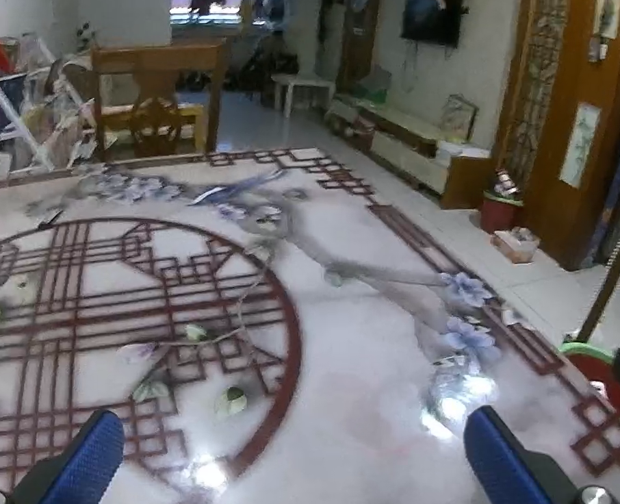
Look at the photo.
Question: I'm trying to figure out if the spot at pixel (x=499, y=392) or the spot at pixel (x=189, y=94) is closer to the camera. Which?
Answer: the spot at pixel (x=499, y=392)

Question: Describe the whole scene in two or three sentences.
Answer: A glossy pale table printed with blue flowers, branches and dark red lattice lines fills the foreground, with two blue gripper fingers at the bottom edge. Behind it are a wooden chair, a cluttered area on the left, and a long low cabinet along the right wall under a wall-mounted TV. A wooden door and a red bin are on the right.

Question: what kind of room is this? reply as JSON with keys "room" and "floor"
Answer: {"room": "living/dining area of a home", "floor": "light, shiny tiles"}

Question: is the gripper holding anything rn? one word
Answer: No

Question: Work out how far the spot at pixel (x=68, y=19) is from the patterned table near (x=272, y=411).
Answer: 3.19 m

Question: Estimate the camera's range to the spot at pixel (x=68, y=19).
Answer: 2.31 m

Question: Estimate the distance from the camera to the patterned table near (x=272, y=411).
Answer: 0.28 m

